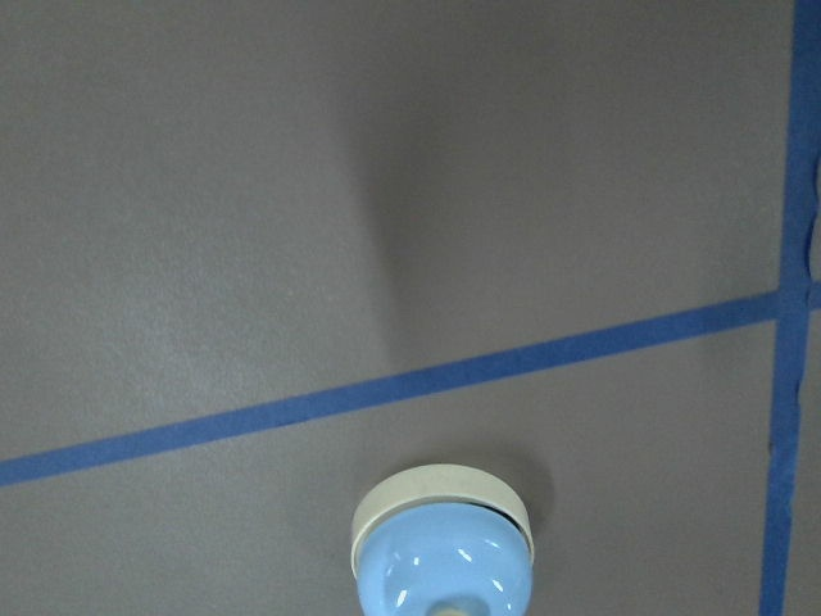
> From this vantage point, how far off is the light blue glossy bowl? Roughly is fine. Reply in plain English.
The depth at the light blue glossy bowl is 19 cm.
